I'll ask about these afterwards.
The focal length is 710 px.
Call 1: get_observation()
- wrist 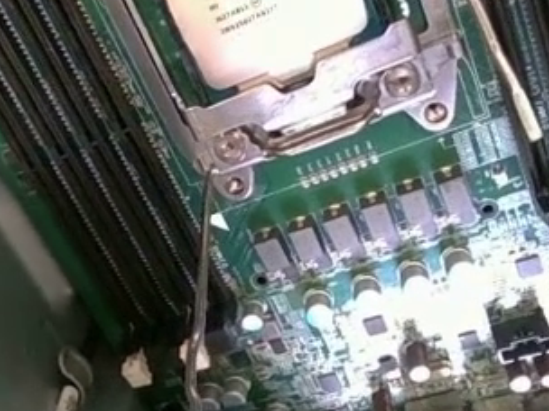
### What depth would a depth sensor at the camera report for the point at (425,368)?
21.3 cm

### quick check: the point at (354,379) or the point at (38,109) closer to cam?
the point at (38,109)

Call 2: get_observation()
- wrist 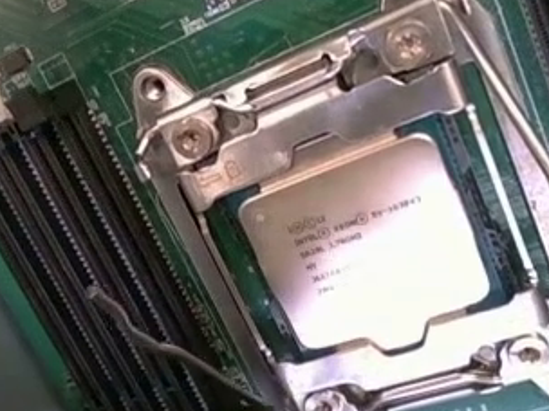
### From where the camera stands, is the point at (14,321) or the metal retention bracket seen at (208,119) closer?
the metal retention bracket seen at (208,119)

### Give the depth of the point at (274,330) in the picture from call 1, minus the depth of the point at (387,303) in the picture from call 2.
6.9 cm

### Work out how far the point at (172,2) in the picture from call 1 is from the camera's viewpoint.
17.1 cm

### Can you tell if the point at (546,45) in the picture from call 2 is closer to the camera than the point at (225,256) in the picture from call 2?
yep

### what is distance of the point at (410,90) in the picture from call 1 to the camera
18.0 cm

